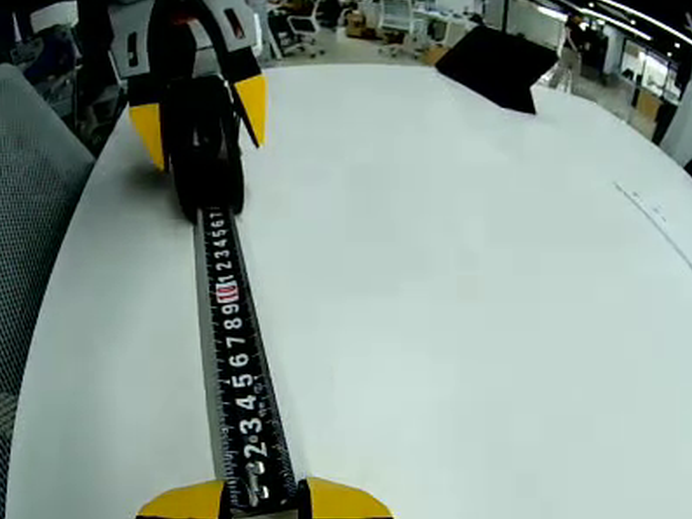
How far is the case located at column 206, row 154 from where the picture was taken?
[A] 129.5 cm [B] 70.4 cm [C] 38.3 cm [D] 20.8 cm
D
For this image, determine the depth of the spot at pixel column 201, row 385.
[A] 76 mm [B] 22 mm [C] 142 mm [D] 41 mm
C
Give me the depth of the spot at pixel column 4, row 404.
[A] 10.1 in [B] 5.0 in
B
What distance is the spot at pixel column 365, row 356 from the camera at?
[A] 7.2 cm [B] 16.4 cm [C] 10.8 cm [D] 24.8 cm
B
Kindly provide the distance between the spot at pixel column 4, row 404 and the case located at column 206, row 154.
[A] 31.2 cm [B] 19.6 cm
B
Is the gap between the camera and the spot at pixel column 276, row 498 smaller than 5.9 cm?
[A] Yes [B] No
B
